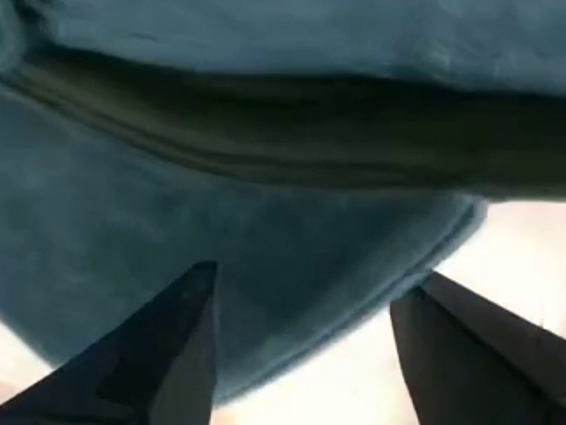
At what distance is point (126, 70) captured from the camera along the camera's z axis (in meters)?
0.131

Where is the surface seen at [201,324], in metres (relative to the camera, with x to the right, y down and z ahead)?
(-0.012, 0.017, 0.085)

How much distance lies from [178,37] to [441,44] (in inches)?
2.21

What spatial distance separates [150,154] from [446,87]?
7.1 cm

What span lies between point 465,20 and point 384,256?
0.056 meters

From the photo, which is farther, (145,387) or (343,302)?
(343,302)

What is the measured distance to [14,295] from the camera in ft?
0.527

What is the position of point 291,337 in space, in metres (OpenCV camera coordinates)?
(0.002, 0.032, 0.148)

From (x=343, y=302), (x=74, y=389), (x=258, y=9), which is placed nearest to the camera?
(x=74, y=389)

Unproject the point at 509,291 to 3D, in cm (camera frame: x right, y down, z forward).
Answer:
(5.8, 2.0, 15.0)

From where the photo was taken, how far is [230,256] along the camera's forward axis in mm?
147

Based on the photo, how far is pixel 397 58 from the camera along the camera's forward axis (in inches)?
4.71

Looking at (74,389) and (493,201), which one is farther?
(493,201)

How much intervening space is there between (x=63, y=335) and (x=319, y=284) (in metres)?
0.078

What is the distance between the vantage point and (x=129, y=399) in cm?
6.0

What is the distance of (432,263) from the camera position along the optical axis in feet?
0.456

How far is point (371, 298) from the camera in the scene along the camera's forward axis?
0.142 m

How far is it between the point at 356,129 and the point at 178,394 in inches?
2.94

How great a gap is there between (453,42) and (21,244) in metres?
0.122

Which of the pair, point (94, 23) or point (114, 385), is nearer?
point (114, 385)

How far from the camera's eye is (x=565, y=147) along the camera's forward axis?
12.2cm

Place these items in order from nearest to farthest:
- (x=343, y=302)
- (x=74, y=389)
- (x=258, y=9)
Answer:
(x=74, y=389) < (x=258, y=9) < (x=343, y=302)

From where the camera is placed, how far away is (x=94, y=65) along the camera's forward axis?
130mm
